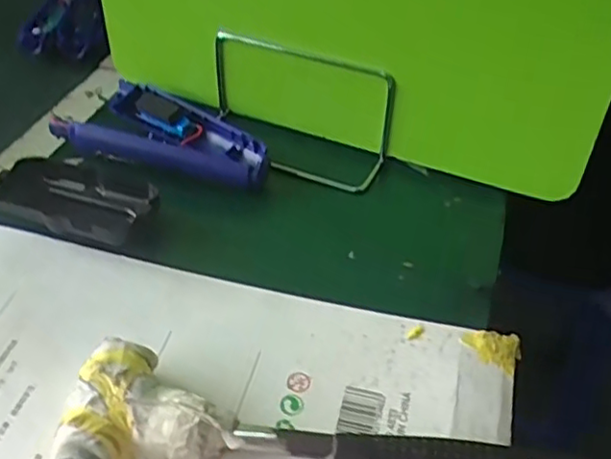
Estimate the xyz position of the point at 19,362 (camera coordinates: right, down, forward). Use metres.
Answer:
(-0.162, 0.075, 0.371)

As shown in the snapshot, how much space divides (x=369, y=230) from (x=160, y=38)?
24.4 cm

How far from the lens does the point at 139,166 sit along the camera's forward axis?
0.489m

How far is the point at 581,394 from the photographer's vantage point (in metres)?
1.029

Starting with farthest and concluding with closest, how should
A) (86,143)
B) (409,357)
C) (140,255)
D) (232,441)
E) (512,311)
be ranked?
(512,311) > (86,143) > (140,255) > (409,357) > (232,441)

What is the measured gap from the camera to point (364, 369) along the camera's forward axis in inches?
14.70

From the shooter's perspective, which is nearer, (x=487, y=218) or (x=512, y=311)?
(x=487, y=218)

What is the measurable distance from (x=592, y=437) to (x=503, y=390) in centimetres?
82.8

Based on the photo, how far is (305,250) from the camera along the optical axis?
0.496m

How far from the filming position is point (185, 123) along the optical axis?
20.89 inches

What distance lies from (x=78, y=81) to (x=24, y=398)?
1.241 ft

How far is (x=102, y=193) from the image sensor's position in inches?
18.64

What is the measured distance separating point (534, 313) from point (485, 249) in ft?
1.674

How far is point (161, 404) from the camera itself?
31.9 centimetres

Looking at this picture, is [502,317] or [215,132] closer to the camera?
[215,132]

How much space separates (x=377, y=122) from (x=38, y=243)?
25.3 centimetres

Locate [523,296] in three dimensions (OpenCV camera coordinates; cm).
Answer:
(29.8, 9.2, 89.1)

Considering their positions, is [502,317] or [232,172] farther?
[502,317]

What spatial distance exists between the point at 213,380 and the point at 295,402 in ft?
0.161

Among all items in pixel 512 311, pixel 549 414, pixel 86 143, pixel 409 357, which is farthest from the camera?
pixel 549 414

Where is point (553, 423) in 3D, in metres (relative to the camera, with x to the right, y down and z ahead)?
(0.408, 0.319, 1.068)

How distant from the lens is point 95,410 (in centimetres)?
31.5

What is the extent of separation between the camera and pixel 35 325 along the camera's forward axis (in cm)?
39.1
